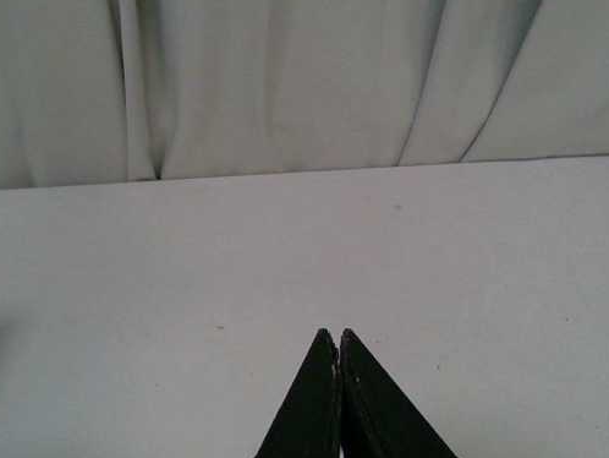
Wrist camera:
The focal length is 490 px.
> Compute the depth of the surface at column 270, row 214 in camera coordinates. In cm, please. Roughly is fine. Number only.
50
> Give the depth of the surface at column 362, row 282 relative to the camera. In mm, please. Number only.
417
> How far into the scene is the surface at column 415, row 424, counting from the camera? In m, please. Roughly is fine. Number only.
0.07
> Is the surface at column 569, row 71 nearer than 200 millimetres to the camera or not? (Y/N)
N
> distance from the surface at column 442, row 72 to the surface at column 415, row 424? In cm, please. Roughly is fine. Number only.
51
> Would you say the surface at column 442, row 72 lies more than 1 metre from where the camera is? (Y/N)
N
